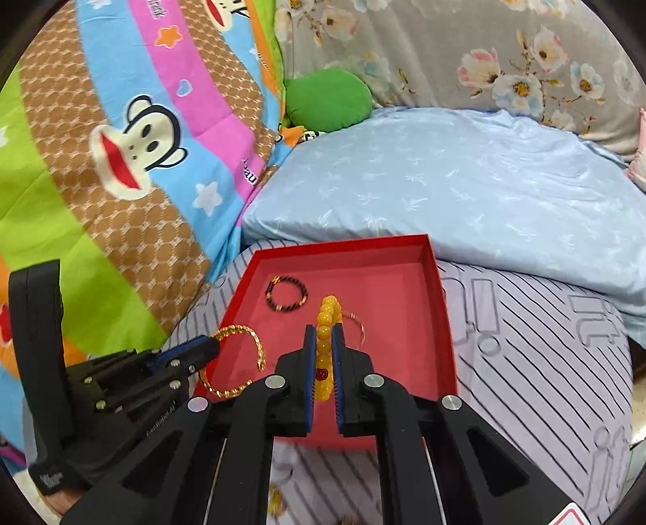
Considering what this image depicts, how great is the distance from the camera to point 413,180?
0.423 metres

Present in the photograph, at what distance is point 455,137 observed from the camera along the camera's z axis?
56.4 centimetres

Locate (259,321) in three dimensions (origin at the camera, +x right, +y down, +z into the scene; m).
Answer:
(-0.085, 0.065, 0.318)

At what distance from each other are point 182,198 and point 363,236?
302 mm

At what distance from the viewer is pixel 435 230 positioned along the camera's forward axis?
0.318 metres

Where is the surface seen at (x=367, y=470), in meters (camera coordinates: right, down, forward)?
(0.038, 0.173, 0.166)

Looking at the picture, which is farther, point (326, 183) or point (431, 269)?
point (326, 183)

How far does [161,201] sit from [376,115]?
2.739 feet

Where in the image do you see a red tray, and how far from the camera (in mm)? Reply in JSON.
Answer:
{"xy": [439, 306], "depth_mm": 234}

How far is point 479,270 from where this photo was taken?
28.5 cm

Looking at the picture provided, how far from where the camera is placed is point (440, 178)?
411mm

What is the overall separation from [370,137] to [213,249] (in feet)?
1.788

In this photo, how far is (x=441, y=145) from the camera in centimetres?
52.8

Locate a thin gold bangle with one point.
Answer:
[357, 325]

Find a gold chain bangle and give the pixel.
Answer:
(238, 359)

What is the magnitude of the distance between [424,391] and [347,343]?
10.0 centimetres

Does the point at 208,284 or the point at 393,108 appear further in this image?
the point at 393,108

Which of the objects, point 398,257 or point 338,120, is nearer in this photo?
point 398,257

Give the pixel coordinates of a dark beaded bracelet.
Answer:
(286, 292)

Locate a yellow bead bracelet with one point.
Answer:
[325, 343]

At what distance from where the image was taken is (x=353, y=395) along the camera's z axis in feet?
0.235

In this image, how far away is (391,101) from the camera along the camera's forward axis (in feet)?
2.718
